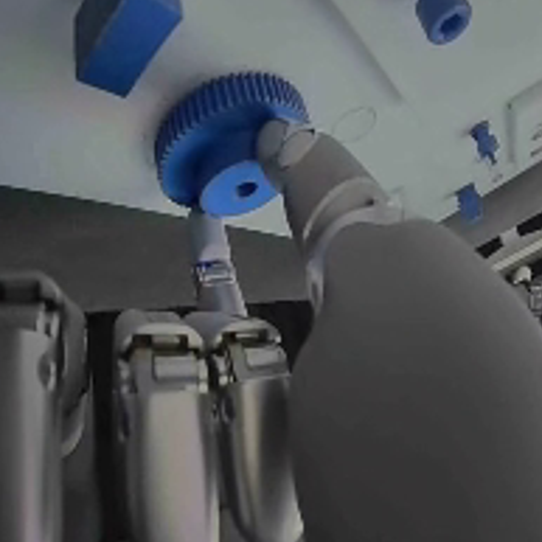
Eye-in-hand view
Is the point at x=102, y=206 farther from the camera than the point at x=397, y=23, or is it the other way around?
The point at x=102, y=206

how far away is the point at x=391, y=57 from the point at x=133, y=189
10.8 cm

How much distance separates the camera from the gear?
12.5 cm

